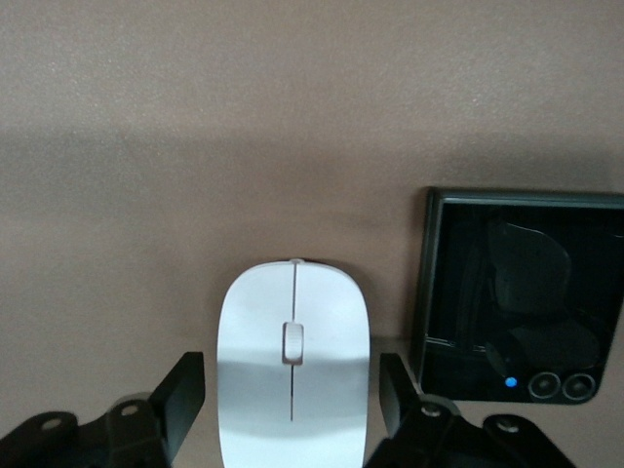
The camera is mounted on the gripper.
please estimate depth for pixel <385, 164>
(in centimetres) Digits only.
13.9
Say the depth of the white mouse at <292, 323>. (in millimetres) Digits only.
132
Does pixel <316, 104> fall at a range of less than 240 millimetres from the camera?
Yes
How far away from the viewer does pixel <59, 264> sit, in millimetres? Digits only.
151
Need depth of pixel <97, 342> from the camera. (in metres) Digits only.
0.160
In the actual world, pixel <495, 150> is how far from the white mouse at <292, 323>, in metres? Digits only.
0.096
